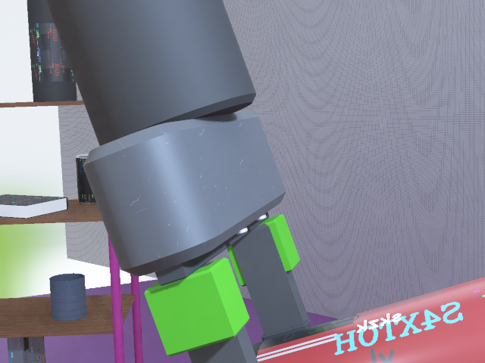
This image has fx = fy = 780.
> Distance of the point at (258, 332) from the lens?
Roughly 3.85 m.
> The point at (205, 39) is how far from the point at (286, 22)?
Approximately 3.83 m.
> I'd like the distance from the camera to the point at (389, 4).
It's roughly 3.62 m from the lens.
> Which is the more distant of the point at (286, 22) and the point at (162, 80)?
I'd go with the point at (286, 22).
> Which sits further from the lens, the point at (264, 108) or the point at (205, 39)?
Probably the point at (264, 108).
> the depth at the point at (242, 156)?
It's about 0.35 m away.
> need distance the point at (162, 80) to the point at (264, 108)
Straight line: 3.95 m.
